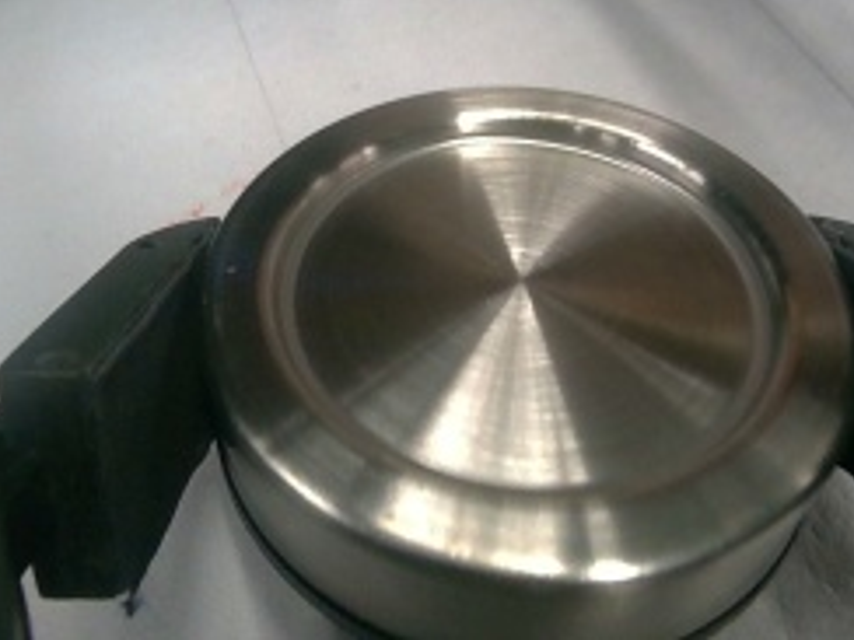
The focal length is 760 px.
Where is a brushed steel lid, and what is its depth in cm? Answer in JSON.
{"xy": [537, 386], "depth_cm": 7.1}
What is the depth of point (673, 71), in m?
0.136
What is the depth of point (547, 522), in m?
0.061
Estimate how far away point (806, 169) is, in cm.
12.3
